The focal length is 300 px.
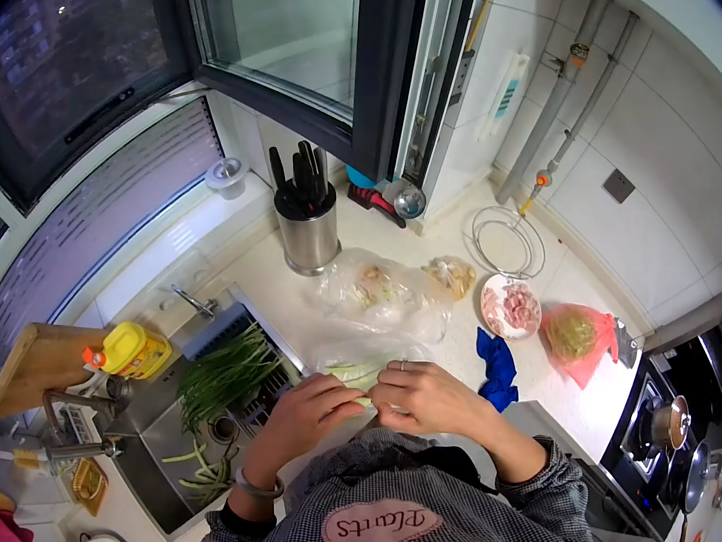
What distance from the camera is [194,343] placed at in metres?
0.709

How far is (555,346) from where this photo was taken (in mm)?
677

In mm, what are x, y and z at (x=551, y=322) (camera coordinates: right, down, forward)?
(523, 132, 692)

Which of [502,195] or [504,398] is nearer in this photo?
[504,398]

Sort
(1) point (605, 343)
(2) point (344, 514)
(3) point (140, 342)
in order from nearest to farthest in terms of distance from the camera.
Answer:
1. (2) point (344, 514)
2. (3) point (140, 342)
3. (1) point (605, 343)

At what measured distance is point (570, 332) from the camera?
24.58 inches

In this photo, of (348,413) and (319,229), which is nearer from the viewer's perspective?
(348,413)

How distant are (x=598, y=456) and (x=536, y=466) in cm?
65.5

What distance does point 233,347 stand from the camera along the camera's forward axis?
71.6 cm

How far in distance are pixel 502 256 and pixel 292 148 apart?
0.695 meters

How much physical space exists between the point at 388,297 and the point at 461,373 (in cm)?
26.9

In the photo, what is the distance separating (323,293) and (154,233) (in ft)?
1.656

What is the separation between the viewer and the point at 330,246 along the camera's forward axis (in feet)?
2.529

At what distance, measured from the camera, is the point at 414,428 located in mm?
294

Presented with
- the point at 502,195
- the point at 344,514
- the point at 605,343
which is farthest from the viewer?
the point at 502,195

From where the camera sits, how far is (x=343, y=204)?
0.931m

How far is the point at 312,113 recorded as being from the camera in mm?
308

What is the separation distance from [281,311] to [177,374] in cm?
39.3

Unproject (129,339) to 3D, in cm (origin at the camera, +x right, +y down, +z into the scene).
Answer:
(-51.1, 13.9, 49.9)

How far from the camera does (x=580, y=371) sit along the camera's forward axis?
0.606 meters

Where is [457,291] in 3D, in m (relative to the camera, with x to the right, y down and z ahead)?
(0.257, 0.053, 0.770)

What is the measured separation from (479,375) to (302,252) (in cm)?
54.7
